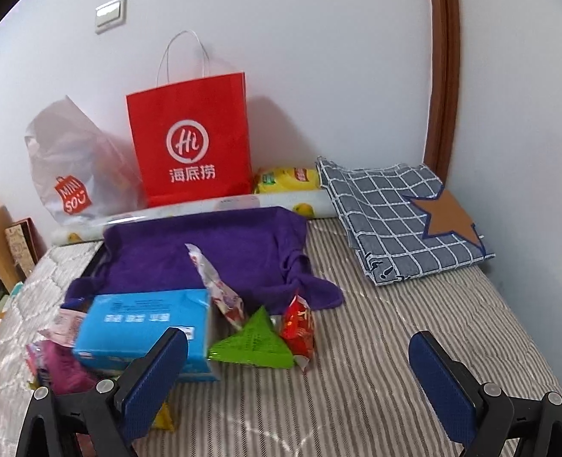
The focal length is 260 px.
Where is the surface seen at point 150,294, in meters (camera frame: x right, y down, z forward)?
(-0.140, 0.067, 0.251)

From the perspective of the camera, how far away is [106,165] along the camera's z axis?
444mm

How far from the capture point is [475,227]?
39.2 cm

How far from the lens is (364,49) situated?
48.3cm

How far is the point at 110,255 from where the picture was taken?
387 millimetres

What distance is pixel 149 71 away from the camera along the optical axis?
470 millimetres

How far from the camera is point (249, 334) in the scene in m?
0.22

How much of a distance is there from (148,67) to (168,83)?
6.9cm

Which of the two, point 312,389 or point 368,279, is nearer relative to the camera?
point 312,389

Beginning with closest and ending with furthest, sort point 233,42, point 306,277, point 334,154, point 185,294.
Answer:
point 185,294 → point 306,277 → point 233,42 → point 334,154

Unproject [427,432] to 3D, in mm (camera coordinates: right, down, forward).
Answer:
(131, 181, 157)

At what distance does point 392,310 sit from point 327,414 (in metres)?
0.16

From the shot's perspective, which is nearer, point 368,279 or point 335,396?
point 335,396

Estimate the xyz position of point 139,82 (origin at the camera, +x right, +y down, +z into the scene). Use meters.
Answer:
(-0.330, -0.346, 0.479)

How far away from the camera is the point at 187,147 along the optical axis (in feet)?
1.50

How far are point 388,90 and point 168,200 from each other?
0.56 meters

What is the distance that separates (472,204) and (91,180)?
2.684 feet

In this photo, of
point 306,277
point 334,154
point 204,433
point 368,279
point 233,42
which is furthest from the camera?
point 334,154

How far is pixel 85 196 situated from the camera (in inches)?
17.15

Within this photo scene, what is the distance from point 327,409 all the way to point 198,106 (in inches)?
18.80

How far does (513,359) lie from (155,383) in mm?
368

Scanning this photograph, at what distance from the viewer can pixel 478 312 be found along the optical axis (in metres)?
0.27

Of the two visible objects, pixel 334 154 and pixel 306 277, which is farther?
pixel 334 154
